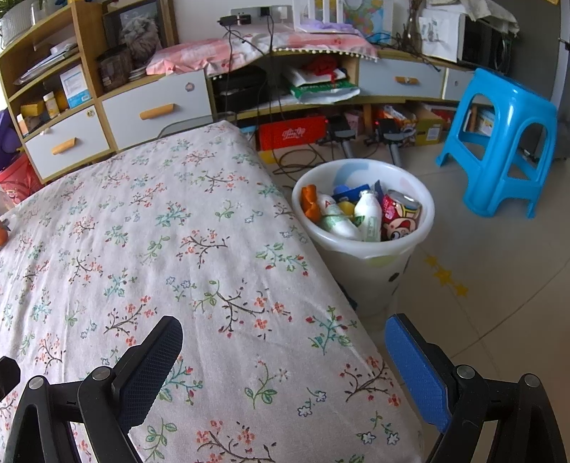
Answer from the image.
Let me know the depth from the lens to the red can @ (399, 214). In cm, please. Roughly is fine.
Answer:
31 centimetres.
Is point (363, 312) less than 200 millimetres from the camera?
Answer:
no
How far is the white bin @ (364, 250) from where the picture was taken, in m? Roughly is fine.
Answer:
The white bin @ (364, 250) sits about 0.25 metres away.
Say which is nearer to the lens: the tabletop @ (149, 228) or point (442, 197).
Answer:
The tabletop @ (149, 228).
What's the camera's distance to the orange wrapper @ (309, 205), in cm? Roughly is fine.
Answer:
Close to 31 centimetres.
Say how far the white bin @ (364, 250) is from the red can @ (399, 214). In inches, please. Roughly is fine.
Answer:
Roughly 4 inches in a straight line.
